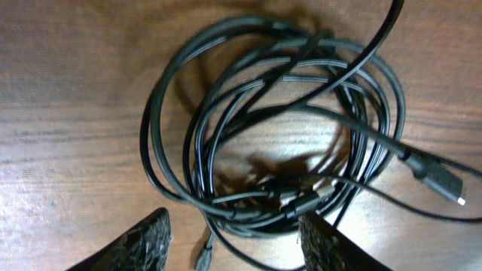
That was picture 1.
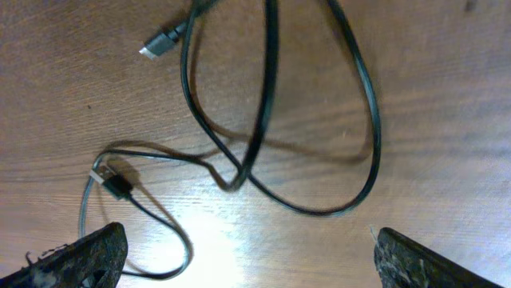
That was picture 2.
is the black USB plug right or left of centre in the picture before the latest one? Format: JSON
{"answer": "right"}

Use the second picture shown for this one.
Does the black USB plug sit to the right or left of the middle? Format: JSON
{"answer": "left"}

